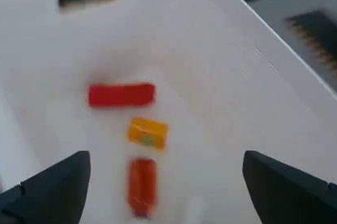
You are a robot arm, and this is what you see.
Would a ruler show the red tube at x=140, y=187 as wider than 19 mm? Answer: yes
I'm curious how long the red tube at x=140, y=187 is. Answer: Somewhere around 83 mm.
